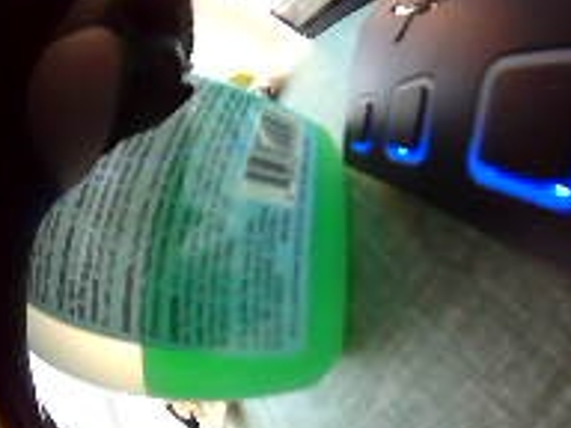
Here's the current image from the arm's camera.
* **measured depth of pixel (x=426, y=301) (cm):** 5.2
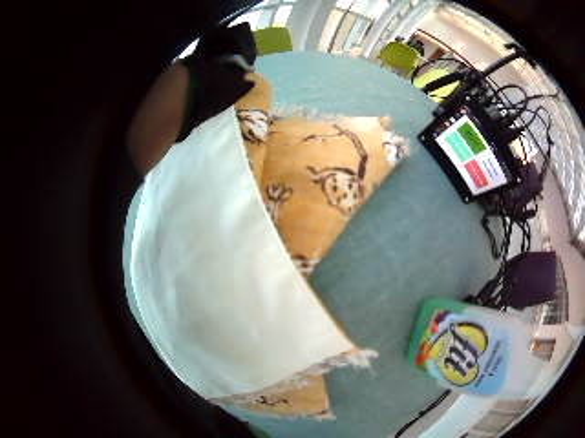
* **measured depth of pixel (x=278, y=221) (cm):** 9.2
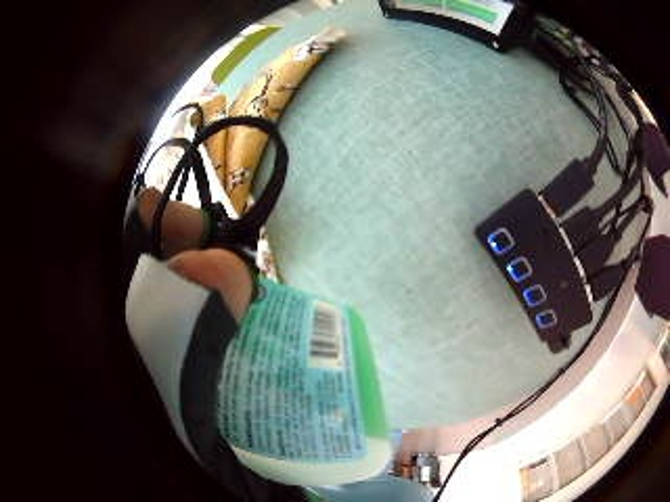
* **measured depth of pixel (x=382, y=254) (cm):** 11.5
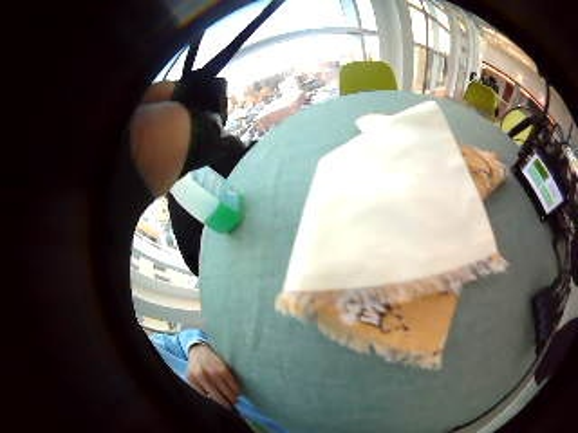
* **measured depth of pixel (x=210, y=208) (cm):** 18.6
